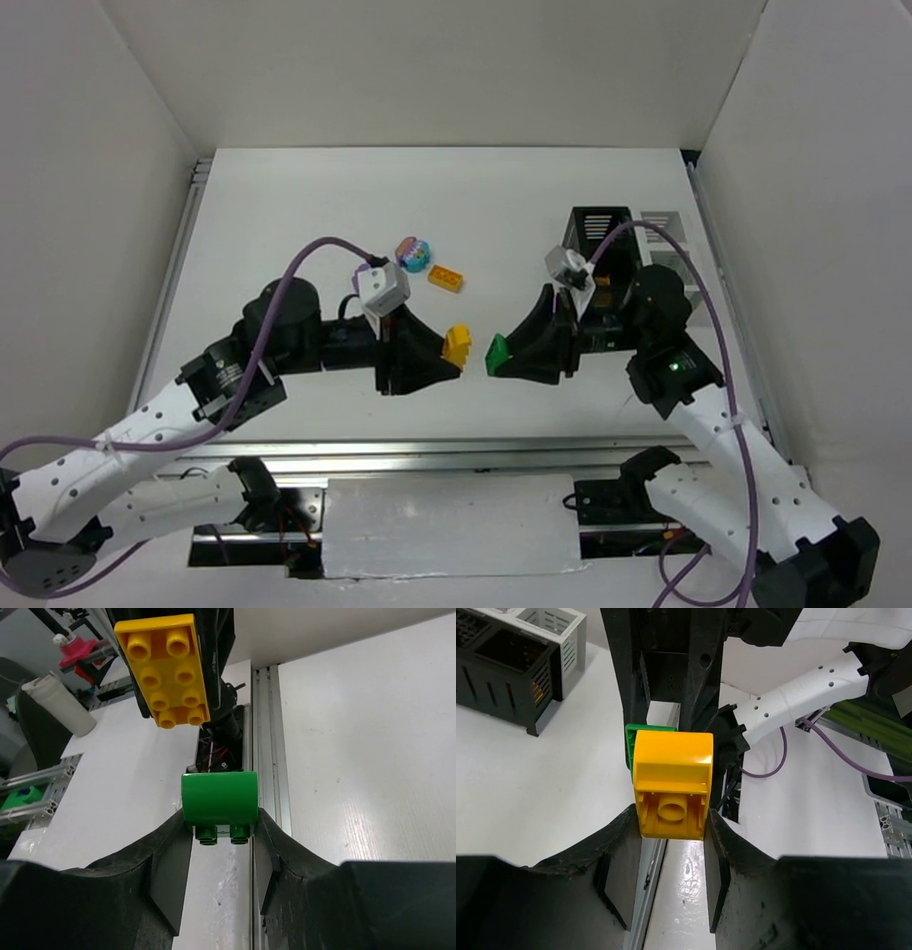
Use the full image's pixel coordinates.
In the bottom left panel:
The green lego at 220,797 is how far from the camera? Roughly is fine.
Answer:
Around 5 inches
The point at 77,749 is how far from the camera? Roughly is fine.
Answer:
Around 33 inches
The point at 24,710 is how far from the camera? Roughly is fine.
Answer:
Around 55 inches
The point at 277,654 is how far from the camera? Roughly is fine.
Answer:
Around 30 inches
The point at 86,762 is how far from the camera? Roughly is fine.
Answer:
Around 30 inches
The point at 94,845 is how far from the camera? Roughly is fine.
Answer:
Around 23 inches
